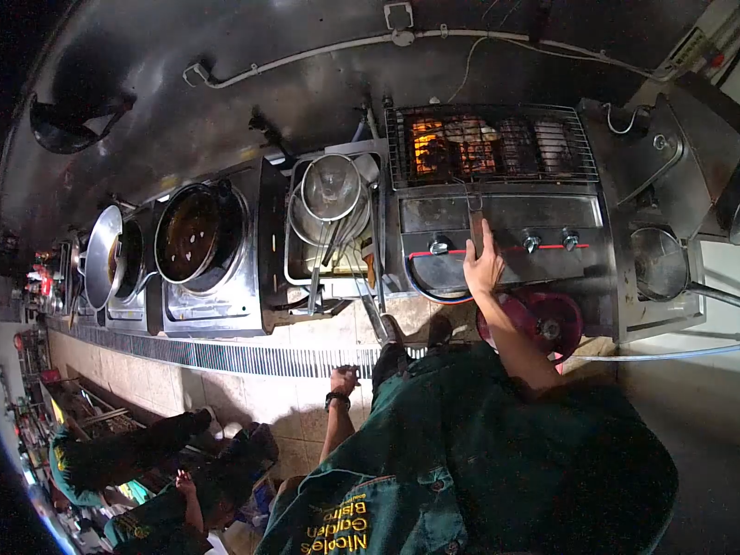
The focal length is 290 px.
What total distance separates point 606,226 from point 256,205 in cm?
107.4

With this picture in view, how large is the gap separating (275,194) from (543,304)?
989 millimetres

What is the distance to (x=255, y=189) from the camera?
33.83 inches

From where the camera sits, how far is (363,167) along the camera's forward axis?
0.85 metres

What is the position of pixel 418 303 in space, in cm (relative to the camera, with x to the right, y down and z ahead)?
(24.1, 13.2, 141.8)

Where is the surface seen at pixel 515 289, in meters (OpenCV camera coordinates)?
(0.440, 0.038, 0.786)

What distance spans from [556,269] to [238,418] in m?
1.85

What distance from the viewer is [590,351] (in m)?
1.19

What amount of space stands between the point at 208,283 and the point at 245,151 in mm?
732

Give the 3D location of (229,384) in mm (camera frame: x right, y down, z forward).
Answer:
(-919, 673, 1579)

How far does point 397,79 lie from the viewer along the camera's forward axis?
0.91 meters

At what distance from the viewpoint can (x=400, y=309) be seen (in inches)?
57.14

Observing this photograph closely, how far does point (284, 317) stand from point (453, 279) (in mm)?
567

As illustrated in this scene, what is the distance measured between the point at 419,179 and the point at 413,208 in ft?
0.23

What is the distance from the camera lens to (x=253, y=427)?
140.7cm

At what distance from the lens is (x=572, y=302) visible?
0.71 m

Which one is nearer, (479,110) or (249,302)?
(479,110)

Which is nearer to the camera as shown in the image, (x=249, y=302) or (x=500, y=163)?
(x=500, y=163)

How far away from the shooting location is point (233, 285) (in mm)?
857

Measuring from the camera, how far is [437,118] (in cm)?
63.8
